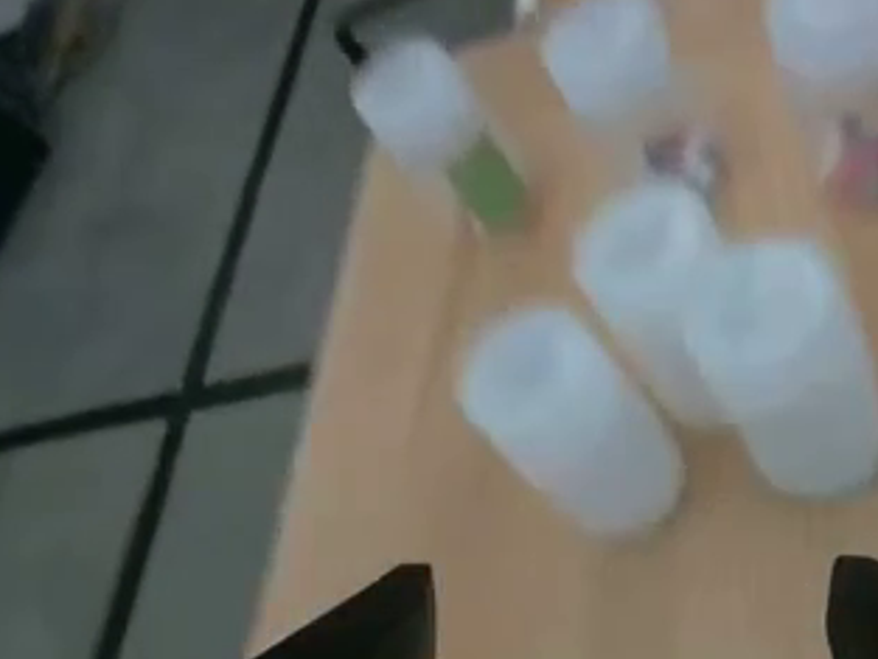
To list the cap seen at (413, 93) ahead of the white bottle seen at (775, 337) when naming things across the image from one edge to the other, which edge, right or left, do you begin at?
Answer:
left
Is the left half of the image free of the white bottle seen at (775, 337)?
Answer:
yes
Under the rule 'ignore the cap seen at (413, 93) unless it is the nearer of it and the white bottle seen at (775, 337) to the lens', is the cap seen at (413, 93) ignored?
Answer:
yes
